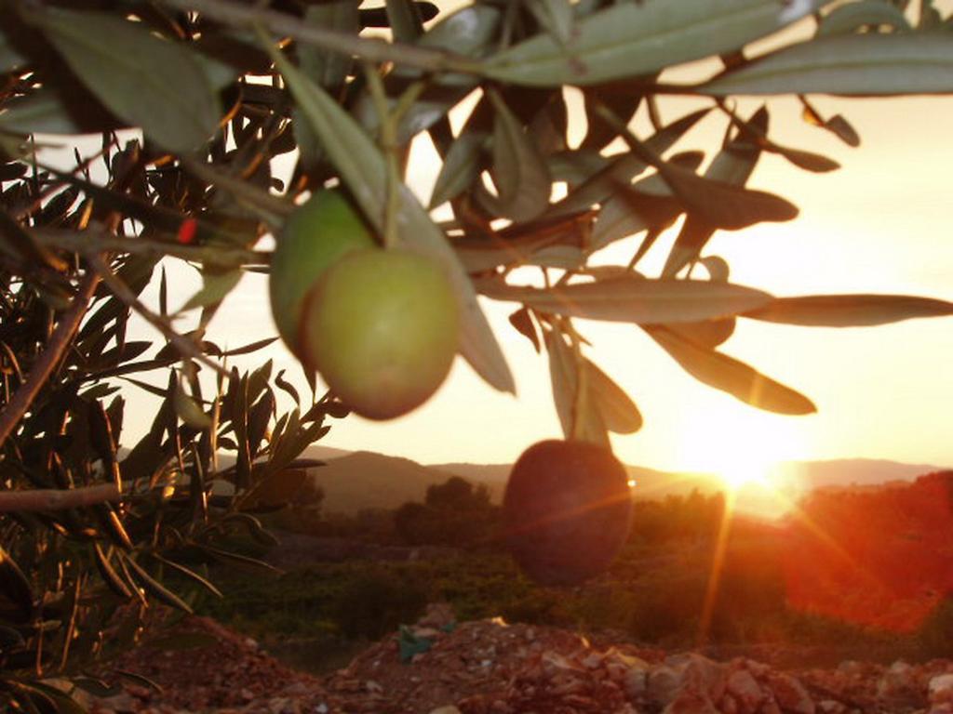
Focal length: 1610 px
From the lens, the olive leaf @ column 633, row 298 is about 0.250 m away.
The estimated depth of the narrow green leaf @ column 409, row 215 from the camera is 0.217 m.
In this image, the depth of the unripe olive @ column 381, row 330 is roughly 0.204 m.
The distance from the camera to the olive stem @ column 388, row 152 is 0.211 m.
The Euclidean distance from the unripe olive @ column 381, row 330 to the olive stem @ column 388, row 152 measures 0.025 m.
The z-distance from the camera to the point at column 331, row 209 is 0.218 m.
